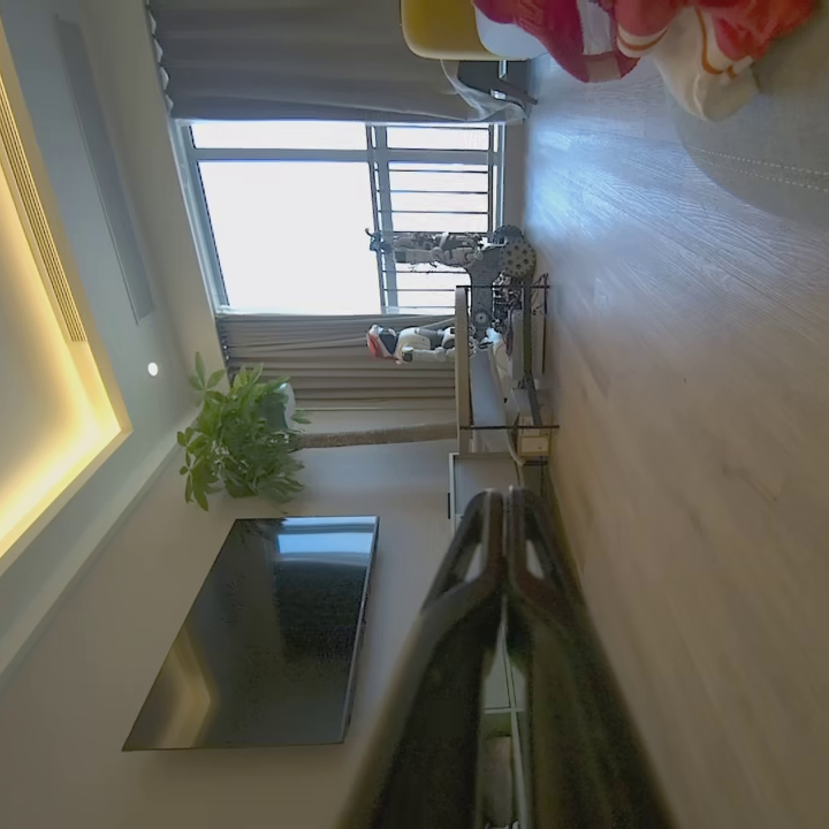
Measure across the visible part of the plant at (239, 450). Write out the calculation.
Real size ≈ 78.7 cm
Edge pixels: (238, 498), (243, 367)
Apparent size = √((243 − 238)² + (498 − 367)²) = 131 px
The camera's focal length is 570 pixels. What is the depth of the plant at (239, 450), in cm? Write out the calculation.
Depth = focal length × real size / apparent size = 570 × 78.7 / 131 = 342.4 cm
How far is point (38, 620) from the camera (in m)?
2.55
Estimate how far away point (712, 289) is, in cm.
101.8
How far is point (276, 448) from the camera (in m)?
3.33
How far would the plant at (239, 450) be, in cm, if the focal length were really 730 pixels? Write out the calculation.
Depth = focal length × real size / apparent size = 730 × 78.7 / 131 = 438.6 cm
